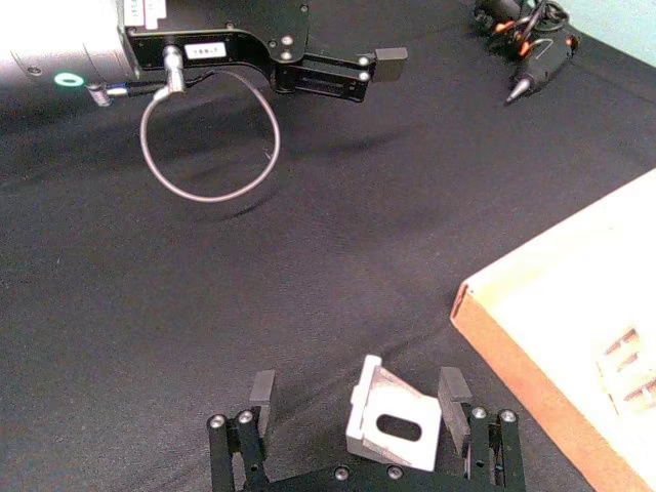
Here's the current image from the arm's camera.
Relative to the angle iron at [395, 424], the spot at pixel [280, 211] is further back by 8.9 centimetres.
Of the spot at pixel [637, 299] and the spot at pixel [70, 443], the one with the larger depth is the spot at pixel [637, 299].
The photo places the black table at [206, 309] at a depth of 23.8 centimetres.
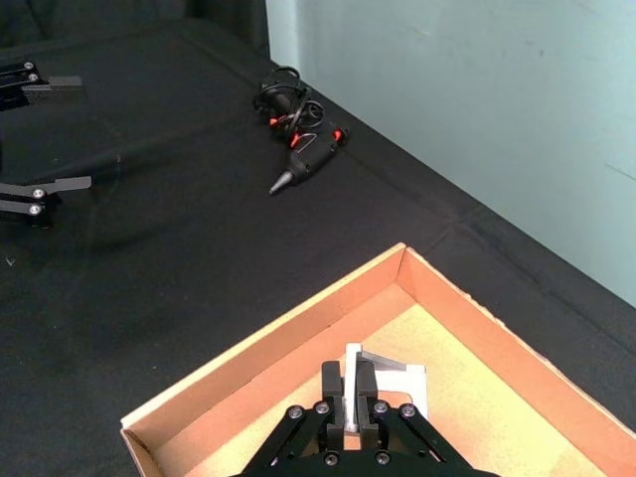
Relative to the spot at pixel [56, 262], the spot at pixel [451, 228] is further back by 5.2 centimetres.
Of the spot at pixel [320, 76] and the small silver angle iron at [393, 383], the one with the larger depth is the spot at pixel [320, 76].
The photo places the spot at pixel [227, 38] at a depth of 60.0 centimetres.
